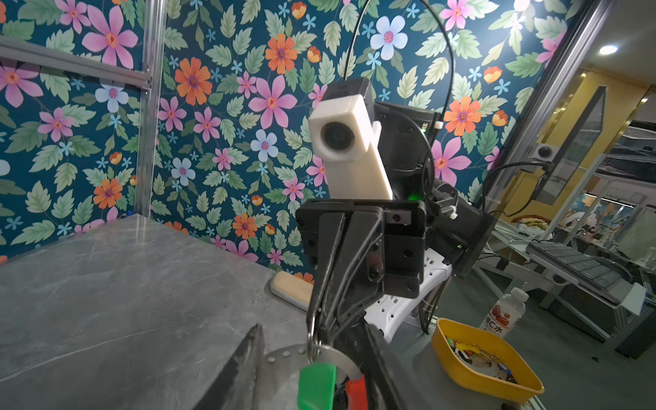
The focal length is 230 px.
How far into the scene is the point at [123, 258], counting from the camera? Estimated at 58.4 cm.
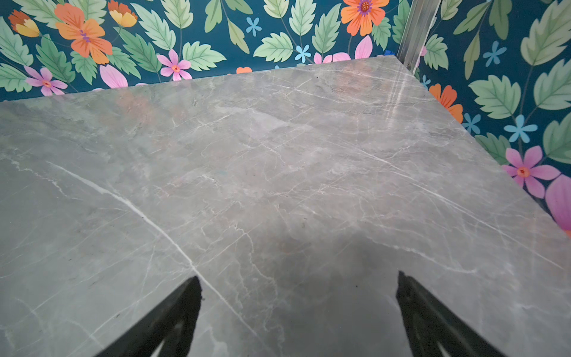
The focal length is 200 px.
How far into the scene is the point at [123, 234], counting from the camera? Estimated at 19.2 cm.
